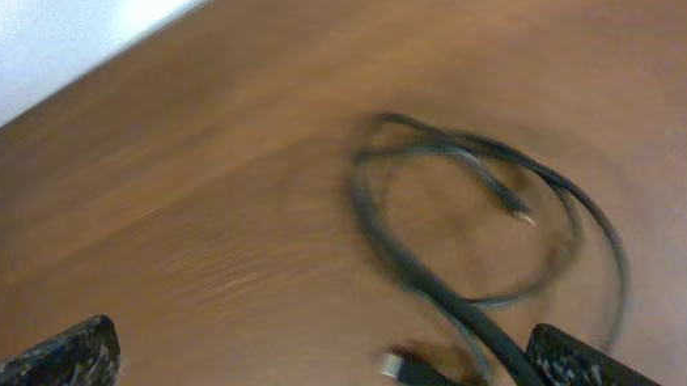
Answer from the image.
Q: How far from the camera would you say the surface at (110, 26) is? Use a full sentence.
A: The camera sees the surface at (110, 26) at a depth of 13.6 inches.
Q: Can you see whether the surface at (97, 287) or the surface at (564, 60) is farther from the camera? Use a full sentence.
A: Measured from the camera, the farther of the surface at (97, 287) and the surface at (564, 60) is the surface at (97, 287).
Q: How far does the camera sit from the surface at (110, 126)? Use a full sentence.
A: The distance between the camera and the surface at (110, 126) comes out to 14.9 inches.
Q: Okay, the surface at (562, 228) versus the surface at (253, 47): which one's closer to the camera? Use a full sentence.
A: Of the surface at (562, 228) and the surface at (253, 47), the shallower in depth is the surface at (562, 228).
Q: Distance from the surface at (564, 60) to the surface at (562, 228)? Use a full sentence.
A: The actual distance between the surface at (562, 228) and the surface at (564, 60) is close to 4.5 inches.
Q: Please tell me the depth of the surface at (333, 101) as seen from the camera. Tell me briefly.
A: The surface at (333, 101) is at a depth of 13.0 inches.
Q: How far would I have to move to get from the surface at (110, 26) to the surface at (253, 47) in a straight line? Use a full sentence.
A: Measured point to point, the surface at (110, 26) and the surface at (253, 47) are 4.7 inches apart.
